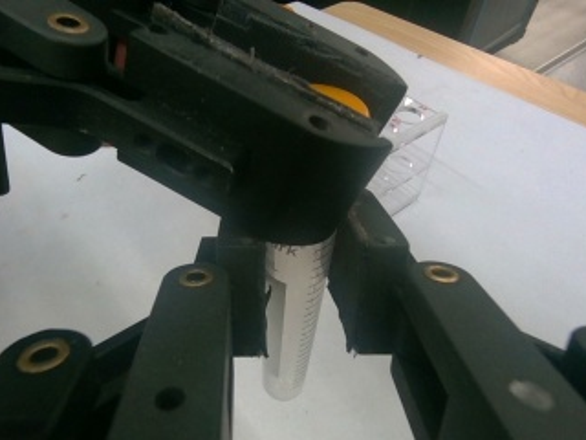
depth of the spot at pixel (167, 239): 268mm.
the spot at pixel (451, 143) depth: 345mm.
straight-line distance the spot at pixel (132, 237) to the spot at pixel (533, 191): 296mm.
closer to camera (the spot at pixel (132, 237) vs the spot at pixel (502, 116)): The spot at pixel (132, 237).
